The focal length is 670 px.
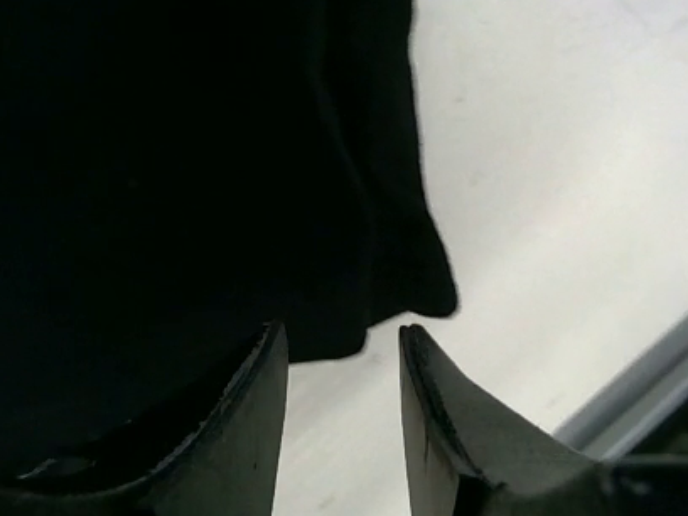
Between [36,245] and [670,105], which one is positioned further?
[670,105]

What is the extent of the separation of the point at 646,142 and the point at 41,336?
19.5 centimetres

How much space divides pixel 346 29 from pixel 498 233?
0.085m

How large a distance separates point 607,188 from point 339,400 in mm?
115

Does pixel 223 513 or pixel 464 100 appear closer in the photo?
pixel 223 513

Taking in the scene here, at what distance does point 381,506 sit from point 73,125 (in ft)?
0.556

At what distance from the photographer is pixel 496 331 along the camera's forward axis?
22.9cm

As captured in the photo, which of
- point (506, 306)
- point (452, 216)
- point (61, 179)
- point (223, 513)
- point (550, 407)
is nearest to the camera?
point (223, 513)

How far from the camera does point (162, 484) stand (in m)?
0.065

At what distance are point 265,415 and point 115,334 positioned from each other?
7.1 cm

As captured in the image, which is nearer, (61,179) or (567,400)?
(61,179)

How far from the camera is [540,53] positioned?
190 mm

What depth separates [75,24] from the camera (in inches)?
5.45

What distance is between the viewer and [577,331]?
0.807ft

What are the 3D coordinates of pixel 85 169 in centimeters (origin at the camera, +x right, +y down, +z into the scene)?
(-5.9, -2.0, 15.2)

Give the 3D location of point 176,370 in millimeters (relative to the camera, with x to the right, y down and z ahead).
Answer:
(-45, 31, 182)

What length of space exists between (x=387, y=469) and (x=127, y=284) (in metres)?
0.119

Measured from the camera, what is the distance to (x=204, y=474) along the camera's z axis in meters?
0.075

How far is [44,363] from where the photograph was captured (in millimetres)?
167

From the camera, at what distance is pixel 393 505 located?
0.800 ft

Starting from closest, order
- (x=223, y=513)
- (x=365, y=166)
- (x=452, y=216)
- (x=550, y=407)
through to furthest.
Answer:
1. (x=223, y=513)
2. (x=365, y=166)
3. (x=452, y=216)
4. (x=550, y=407)

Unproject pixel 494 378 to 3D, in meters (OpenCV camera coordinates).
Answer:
(0.055, 0.044, 0.238)

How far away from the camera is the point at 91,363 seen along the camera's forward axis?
6.78 inches
